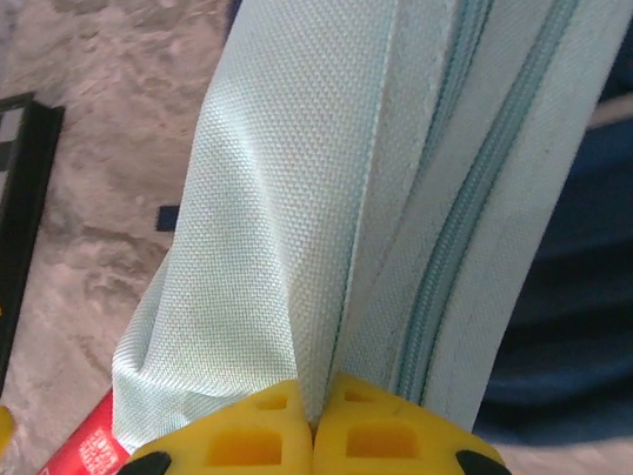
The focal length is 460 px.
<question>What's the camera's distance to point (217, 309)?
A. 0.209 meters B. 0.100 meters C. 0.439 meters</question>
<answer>B</answer>
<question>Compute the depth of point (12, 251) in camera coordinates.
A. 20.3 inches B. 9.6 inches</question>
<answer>A</answer>
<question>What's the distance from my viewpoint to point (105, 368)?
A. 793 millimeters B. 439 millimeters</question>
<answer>B</answer>
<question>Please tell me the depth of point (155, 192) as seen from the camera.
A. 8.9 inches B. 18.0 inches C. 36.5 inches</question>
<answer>B</answer>
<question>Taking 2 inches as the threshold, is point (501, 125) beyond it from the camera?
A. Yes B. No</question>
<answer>A</answer>
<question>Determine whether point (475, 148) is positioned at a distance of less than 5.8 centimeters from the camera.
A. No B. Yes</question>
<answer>A</answer>
